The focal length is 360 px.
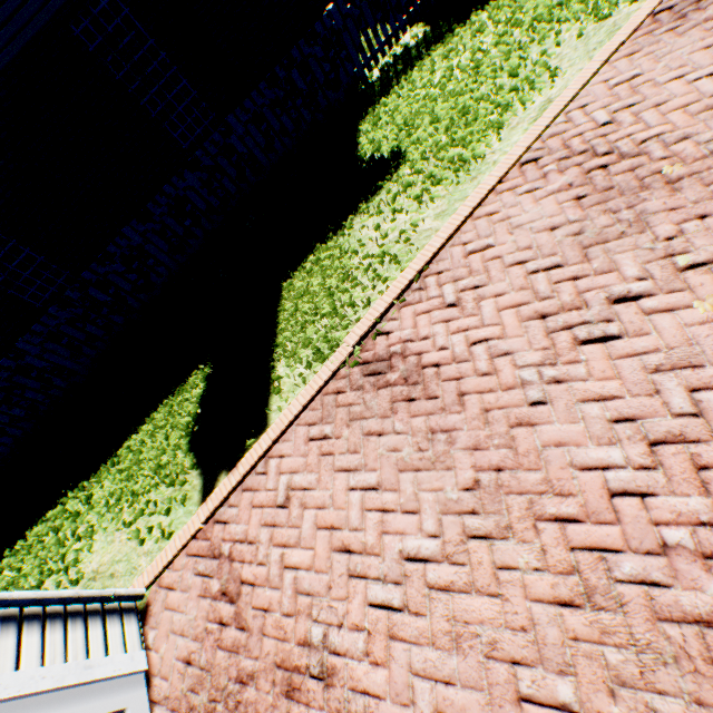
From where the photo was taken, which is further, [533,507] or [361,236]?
[361,236]

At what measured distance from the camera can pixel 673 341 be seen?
259cm

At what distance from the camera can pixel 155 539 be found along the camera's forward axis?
397cm

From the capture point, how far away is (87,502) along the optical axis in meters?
4.83

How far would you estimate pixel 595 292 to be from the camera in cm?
304

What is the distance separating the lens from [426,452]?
308 cm

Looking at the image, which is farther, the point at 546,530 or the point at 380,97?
the point at 380,97

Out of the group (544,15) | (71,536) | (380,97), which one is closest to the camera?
(71,536)

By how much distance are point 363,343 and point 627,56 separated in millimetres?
4677

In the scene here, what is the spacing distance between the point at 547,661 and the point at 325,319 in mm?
3647

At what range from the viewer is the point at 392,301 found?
405cm

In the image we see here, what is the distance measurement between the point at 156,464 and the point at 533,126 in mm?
6282

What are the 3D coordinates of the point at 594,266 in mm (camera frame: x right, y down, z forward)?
(2103, -793, 3152)

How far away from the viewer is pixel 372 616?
268 cm

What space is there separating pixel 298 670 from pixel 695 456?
318cm

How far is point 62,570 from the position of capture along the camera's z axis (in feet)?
14.5

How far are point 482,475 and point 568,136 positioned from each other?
393 cm

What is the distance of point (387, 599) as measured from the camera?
269 centimetres

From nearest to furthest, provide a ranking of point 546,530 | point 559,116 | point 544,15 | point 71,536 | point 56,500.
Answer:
1. point 546,530
2. point 559,116
3. point 71,536
4. point 56,500
5. point 544,15

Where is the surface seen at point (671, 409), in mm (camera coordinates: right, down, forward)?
(2124, 357, 2406)

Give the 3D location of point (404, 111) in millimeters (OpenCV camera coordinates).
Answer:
(797, -4019, 5859)

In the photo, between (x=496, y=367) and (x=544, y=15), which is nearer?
(x=496, y=367)

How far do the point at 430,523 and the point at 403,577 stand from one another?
0.44m
